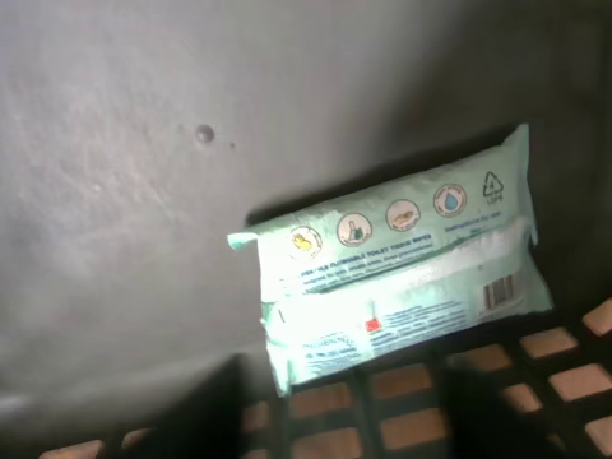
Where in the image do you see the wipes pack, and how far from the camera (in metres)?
(398, 276), 0.155 metres

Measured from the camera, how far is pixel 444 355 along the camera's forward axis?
0.591 feet

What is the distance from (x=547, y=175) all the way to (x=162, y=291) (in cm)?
17.0

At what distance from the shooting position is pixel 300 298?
0.159 meters

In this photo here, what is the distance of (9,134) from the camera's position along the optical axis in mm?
153

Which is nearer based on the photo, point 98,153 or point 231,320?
point 98,153

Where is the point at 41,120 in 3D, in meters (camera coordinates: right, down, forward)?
(-0.092, -0.038, 0.152)

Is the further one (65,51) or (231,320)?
(231,320)

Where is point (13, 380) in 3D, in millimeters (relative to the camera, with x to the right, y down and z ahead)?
(-127, 66, 191)

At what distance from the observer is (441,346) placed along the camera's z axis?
180 mm

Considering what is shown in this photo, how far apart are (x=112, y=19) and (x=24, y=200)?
0.074 metres

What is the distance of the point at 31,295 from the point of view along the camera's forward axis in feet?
0.580

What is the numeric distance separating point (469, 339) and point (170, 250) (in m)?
0.135

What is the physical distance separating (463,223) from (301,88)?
0.259ft

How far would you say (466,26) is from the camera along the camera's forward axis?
0.145m

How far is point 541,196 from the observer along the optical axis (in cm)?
17.0

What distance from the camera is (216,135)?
15.7cm
